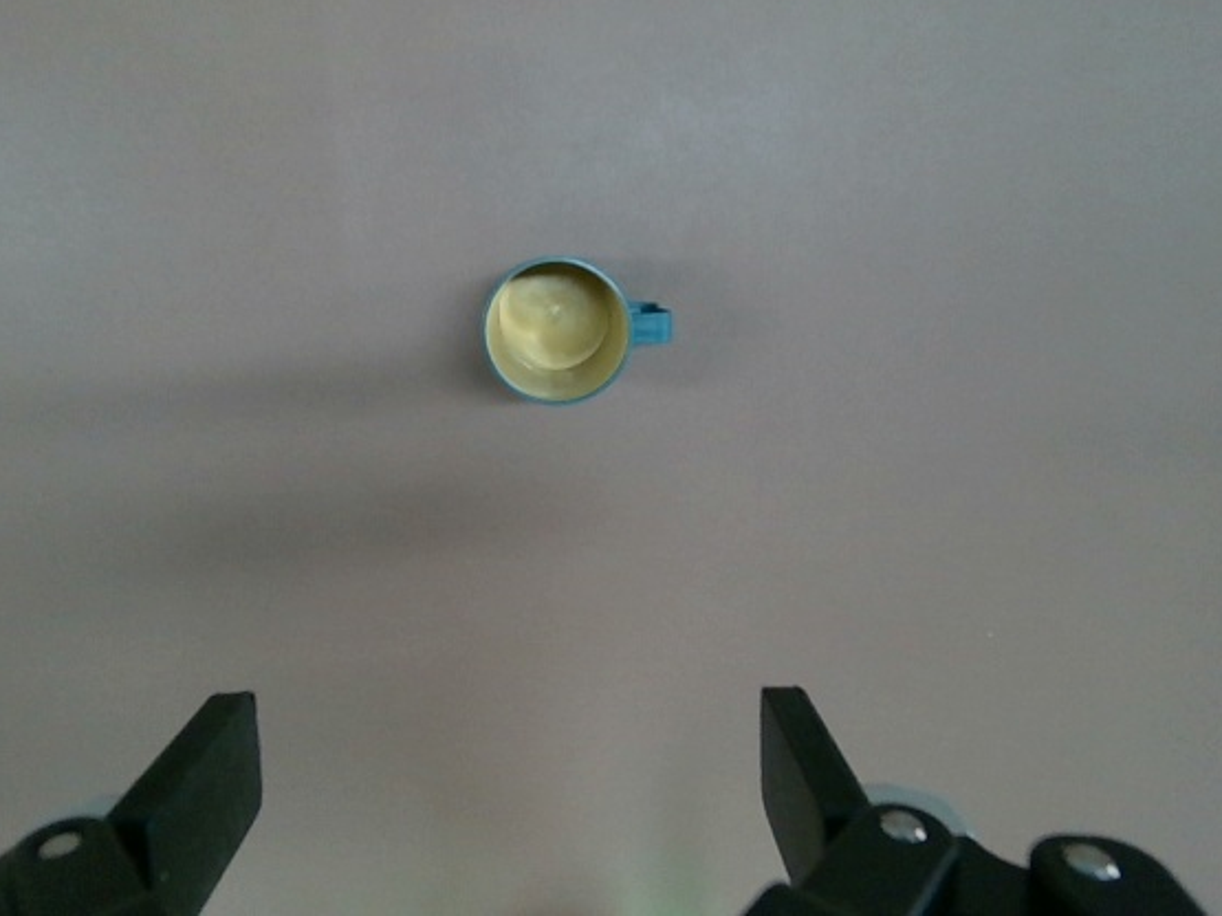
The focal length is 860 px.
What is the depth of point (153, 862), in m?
0.114
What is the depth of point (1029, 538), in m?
0.599
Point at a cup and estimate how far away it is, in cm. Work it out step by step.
Position in the image: (564, 331)
Edge pixels: (493, 291), (621, 369)
Apparent size = √((621 − 493)² + (369 − 291)²) = 150 px
Real size ≈ 9.5 cm
Depth = focal length × real size ÷ apparent size = 860 × 9.5 ÷ 150 = 54.5 cm
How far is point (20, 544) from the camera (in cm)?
57.6
